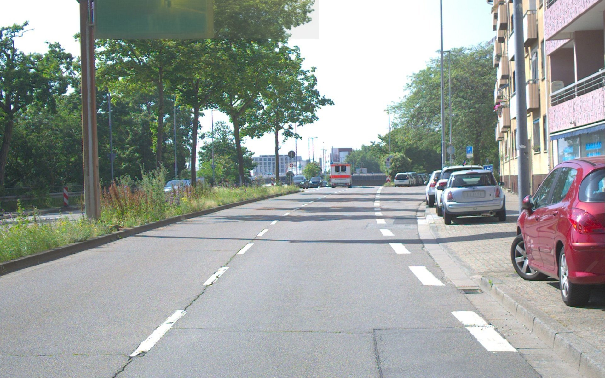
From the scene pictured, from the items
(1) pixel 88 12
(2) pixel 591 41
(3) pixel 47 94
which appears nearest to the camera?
(1) pixel 88 12

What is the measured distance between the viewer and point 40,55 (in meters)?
60.5

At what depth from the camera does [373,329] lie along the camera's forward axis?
1067 cm

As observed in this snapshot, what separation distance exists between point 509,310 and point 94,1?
60.7ft

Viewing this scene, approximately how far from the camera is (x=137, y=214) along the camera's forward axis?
30.3 m

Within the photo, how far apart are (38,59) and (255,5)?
39809 millimetres

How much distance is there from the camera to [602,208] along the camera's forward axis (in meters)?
10.4

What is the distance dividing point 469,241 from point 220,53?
25.2 m

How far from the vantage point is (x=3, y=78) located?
58.6 m

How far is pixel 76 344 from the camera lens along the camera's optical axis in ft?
32.2

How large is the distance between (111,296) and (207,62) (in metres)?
27.6

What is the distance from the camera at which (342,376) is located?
8.23 m

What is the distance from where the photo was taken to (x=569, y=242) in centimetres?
1072

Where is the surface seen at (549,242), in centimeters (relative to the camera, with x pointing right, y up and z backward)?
(280, -64, -1213)

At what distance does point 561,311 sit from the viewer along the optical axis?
10878 mm

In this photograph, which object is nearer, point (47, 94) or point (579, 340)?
point (579, 340)

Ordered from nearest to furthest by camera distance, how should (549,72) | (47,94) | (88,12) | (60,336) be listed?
(60,336), (88,12), (549,72), (47,94)

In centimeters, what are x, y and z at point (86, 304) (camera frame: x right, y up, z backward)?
(-256, -141, -1291)

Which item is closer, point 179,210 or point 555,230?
point 555,230

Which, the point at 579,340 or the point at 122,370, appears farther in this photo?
the point at 579,340

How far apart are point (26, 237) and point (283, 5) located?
10.6 meters

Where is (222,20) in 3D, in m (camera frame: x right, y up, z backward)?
(-1.96, 4.13, -27.16)

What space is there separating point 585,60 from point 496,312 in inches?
1125
